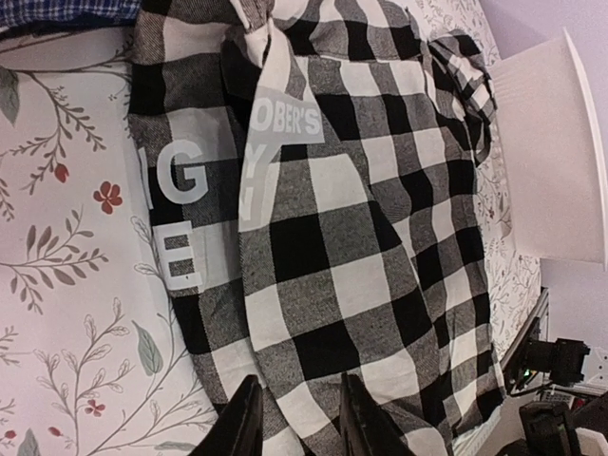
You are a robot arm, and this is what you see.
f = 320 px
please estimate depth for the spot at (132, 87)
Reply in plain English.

6.0 inches or so.

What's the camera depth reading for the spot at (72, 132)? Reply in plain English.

I'd say 5.7 inches.

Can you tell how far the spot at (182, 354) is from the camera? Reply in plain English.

About 6.9 inches from the camera.

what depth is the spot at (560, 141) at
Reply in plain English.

Around 12.8 inches.

